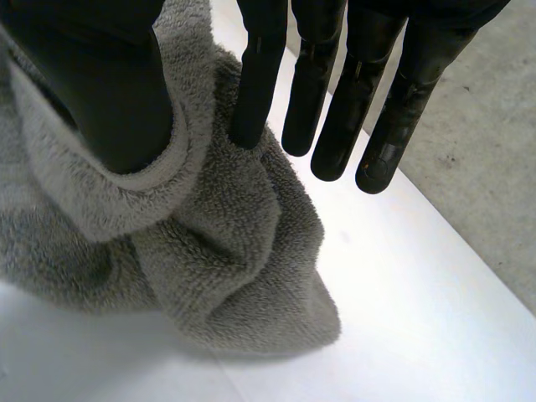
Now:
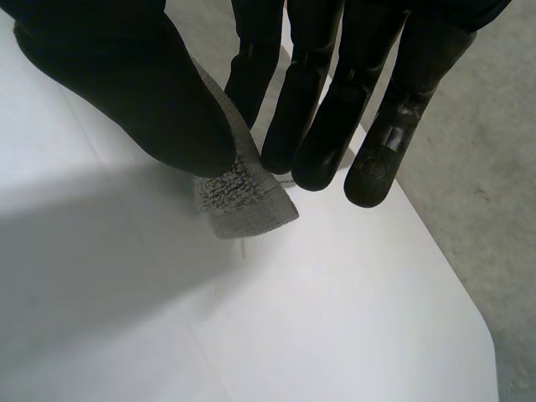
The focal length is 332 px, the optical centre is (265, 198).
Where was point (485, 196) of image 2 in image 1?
out of view
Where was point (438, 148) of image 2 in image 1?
[503, 200]
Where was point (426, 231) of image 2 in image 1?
[506, 289]
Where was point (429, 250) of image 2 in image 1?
[516, 313]
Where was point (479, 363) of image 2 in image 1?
out of view
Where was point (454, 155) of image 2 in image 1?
[523, 206]
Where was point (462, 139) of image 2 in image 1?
[530, 189]
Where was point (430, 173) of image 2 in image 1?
[498, 227]
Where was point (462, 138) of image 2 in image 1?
[530, 188]
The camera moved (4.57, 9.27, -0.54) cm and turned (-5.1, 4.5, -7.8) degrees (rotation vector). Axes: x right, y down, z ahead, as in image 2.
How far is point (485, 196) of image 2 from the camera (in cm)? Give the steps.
Match in image 1: out of view, so can't triangulate
Depth ≈ 55.4 cm
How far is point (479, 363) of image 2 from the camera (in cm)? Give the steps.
Match in image 1: out of view, so can't triangulate
Depth ≈ 47.6 cm
